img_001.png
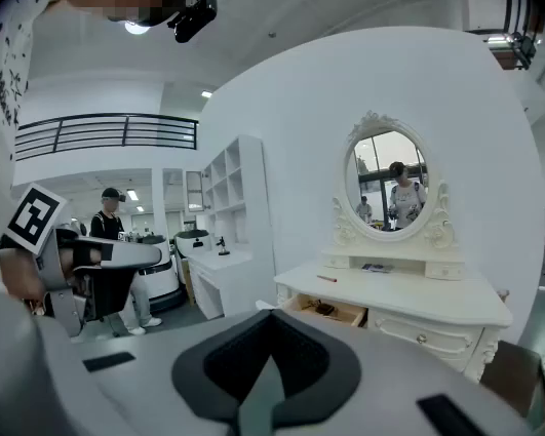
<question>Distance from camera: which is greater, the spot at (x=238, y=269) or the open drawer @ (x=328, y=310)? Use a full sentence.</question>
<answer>Out of the spot at (x=238, y=269) and the open drawer @ (x=328, y=310), the one further from the camera is the spot at (x=238, y=269).</answer>
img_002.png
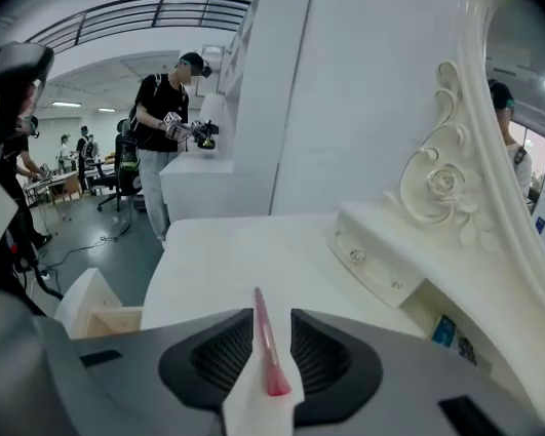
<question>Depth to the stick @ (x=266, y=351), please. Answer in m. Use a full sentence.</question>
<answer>The image puts the stick @ (x=266, y=351) at a depth of 0.12 m.</answer>
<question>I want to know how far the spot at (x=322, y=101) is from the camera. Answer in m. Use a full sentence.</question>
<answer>From where the picture was taken, the spot at (x=322, y=101) is about 0.50 m away.</answer>
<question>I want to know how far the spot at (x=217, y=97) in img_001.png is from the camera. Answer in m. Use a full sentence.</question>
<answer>The estimated depth of the spot at (x=217, y=97) in img_001.png from the camera is 2.31 m.</answer>
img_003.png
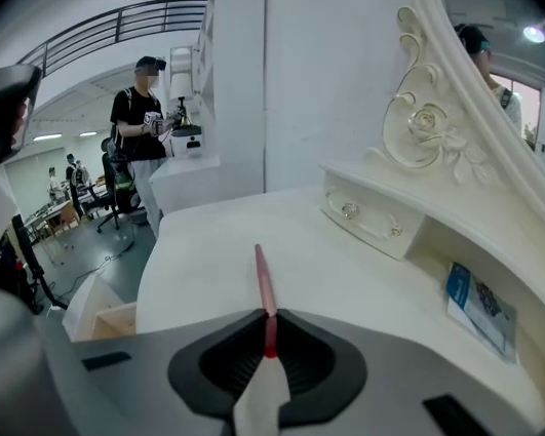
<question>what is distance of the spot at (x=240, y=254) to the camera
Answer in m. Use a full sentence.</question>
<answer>In this image, the depth of the spot at (x=240, y=254) is roughly 0.19 m.</answer>
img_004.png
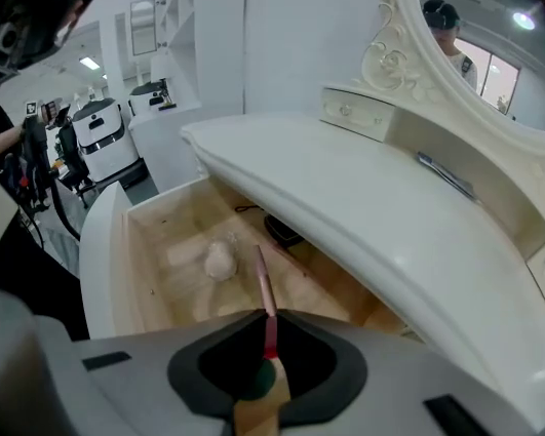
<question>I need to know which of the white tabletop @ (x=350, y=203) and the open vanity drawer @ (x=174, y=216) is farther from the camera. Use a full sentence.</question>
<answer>Looking at the white tabletop @ (x=350, y=203) and the open vanity drawer @ (x=174, y=216), the one further back is the open vanity drawer.</answer>
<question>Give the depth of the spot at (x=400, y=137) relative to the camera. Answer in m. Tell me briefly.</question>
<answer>The camera depth at the spot at (x=400, y=137) is 0.27 m.</answer>
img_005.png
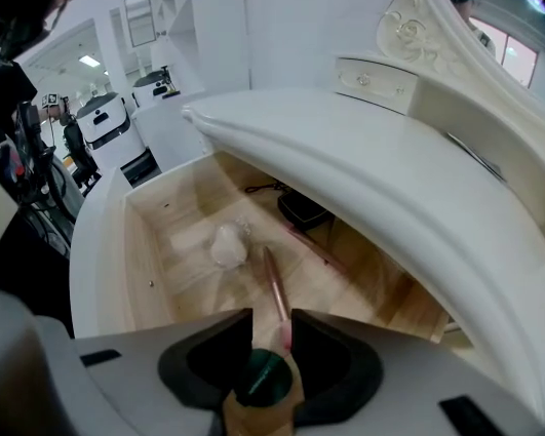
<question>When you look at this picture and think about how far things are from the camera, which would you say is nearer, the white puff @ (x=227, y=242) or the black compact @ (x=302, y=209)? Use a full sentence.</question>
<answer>Weighing the white puff @ (x=227, y=242) against the black compact @ (x=302, y=209) for camera distance, the nearer is the white puff.</answer>
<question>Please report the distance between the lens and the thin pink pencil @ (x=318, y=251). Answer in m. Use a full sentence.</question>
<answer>In this image, the depth of the thin pink pencil @ (x=318, y=251) is roughly 0.19 m.</answer>
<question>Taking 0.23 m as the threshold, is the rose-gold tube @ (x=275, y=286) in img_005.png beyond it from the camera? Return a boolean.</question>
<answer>False</answer>
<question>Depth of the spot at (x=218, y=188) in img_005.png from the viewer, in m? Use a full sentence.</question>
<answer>The image puts the spot at (x=218, y=188) in img_005.png at a depth of 0.24 m.</answer>
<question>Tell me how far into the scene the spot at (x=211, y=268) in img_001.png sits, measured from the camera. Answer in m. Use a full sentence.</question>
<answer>The range from the camera to the spot at (x=211, y=268) in img_001.png is 1.14 m.</answer>
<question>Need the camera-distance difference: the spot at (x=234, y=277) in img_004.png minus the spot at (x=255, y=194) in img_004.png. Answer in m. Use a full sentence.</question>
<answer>The depth of the spot at (x=234, y=277) in img_004.png exceeds that of the spot at (x=255, y=194) in img_004.png by 0.08 m.</answer>
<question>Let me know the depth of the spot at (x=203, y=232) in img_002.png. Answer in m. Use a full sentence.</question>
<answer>Along the camera's viewing axis, the spot at (x=203, y=232) in img_002.png is 0.28 m out.</answer>
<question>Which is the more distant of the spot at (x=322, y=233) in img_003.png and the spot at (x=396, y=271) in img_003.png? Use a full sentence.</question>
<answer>Of the spot at (x=322, y=233) in img_003.png and the spot at (x=396, y=271) in img_003.png, the one farther from the camera is the spot at (x=322, y=233) in img_003.png.</answer>
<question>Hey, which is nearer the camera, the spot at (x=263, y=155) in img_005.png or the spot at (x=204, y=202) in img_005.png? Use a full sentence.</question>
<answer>Of the spot at (x=263, y=155) in img_005.png and the spot at (x=204, y=202) in img_005.png, the shallower in depth is the spot at (x=263, y=155) in img_005.png.</answer>
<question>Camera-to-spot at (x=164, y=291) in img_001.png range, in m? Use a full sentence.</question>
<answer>From where the picture was taken, the spot at (x=164, y=291) in img_001.png is about 1.81 m away.</answer>
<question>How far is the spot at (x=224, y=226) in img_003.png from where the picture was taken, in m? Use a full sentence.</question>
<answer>Along the camera's viewing axis, the spot at (x=224, y=226) in img_003.png is 0.25 m out.</answer>
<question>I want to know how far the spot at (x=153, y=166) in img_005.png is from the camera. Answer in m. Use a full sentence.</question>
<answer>The camera depth at the spot at (x=153, y=166) in img_005.png is 1.67 m.</answer>
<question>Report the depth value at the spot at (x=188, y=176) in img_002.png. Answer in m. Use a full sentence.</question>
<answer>Measured from the camera, the spot at (x=188, y=176) in img_002.png is 0.71 m away.</answer>
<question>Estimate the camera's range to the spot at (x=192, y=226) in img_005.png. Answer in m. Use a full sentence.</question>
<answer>The spot at (x=192, y=226) in img_005.png is at a depth of 0.22 m.</answer>
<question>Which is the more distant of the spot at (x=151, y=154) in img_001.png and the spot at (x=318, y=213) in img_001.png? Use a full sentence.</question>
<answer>Of the two, the spot at (x=151, y=154) in img_001.png and the spot at (x=318, y=213) in img_001.png, the farther is the spot at (x=151, y=154) in img_001.png.</answer>
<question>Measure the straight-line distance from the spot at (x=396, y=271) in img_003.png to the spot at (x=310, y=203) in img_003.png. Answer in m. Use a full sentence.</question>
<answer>Taking depth into account, the spot at (x=396, y=271) in img_003.png and the spot at (x=310, y=203) in img_003.png are 0.21 m apart.</answer>
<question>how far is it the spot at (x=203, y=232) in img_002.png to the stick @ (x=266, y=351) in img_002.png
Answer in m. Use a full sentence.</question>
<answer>As the crow flies, the spot at (x=203, y=232) in img_002.png to the stick @ (x=266, y=351) in img_002.png is 0.23 m.</answer>
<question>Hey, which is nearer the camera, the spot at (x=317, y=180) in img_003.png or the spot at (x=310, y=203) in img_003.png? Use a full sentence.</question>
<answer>Between the spot at (x=317, y=180) in img_003.png and the spot at (x=310, y=203) in img_003.png, the lens is nearest to the spot at (x=310, y=203) in img_003.png.</answer>
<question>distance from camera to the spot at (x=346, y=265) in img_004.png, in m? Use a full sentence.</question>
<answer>The spot at (x=346, y=265) in img_004.png has a depth from the camera of 0.09 m.</answer>
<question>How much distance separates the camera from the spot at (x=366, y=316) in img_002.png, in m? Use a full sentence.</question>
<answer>The spot at (x=366, y=316) in img_002.png appears at a camera distance of 0.16 m.</answer>
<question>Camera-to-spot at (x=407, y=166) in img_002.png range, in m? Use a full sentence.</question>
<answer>The distance from the camera to the spot at (x=407, y=166) in img_002.png comes out to 0.24 m.</answer>
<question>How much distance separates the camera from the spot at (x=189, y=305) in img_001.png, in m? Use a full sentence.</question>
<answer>The range from the camera to the spot at (x=189, y=305) in img_001.png is 1.93 m.</answer>
